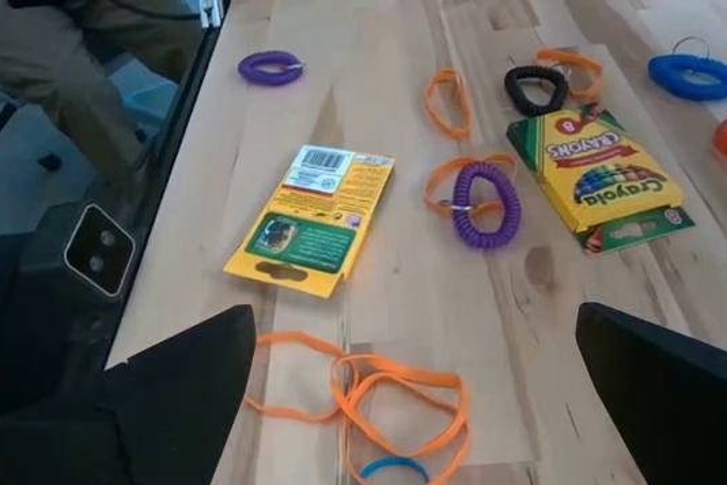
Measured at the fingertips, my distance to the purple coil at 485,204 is 185 millimetres.
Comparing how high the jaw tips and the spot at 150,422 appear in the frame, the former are higher.
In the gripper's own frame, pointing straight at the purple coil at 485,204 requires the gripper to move down.
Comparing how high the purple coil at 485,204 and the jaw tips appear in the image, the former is higher.
